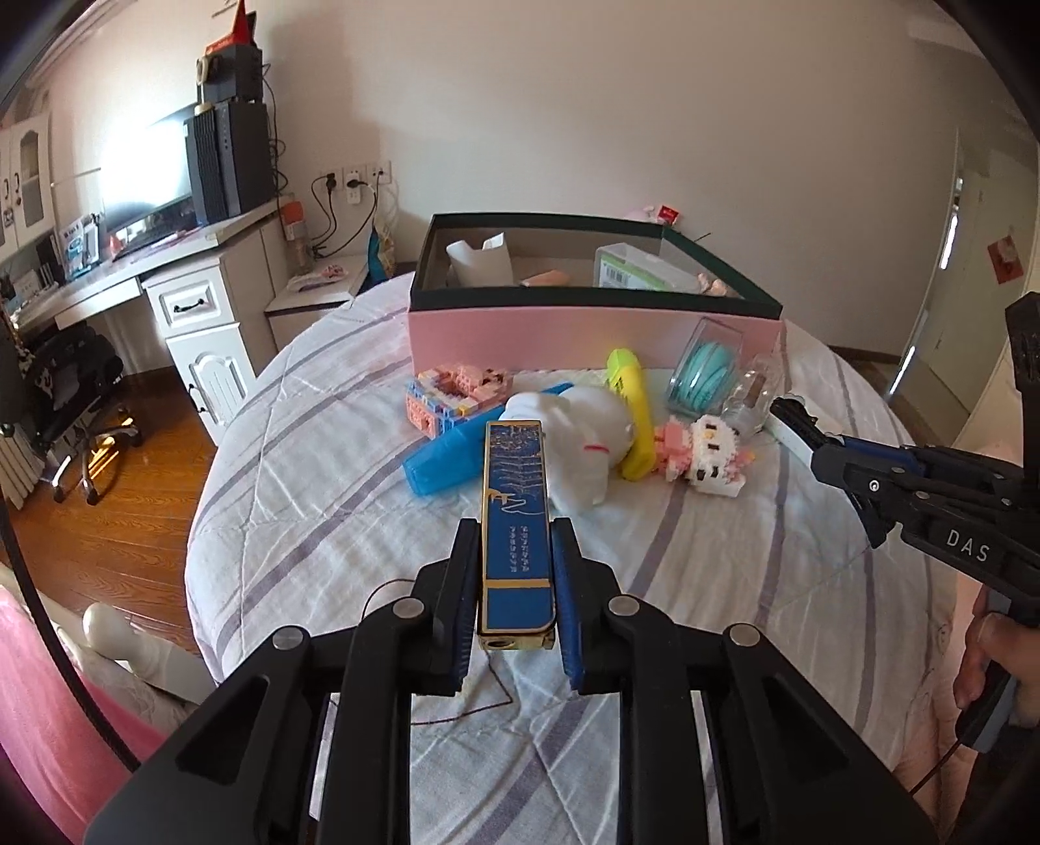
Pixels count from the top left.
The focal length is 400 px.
Input: Measure the storage box at (518, 327) to the white striped cloth at (309, 515), straight line. Use m.
Output: Approximately 0.163m
Input: Measure the blue tube at (453, 459) to the blue box at (518, 602), straight line. Use m.
Output: Approximately 0.097m
Input: Measure the width of the blue box at (518, 602) from the image. Use m.
Output: Approximately 0.018m
Input: Please identify which of the blue box at (518, 602) and the blue tube at (453, 459) is nearest the camera.
Output: The blue box
Input: How far away does the white striped cloth at (309, 515) sit from the point where this was shot in m?
Output: Approximately 0.168m
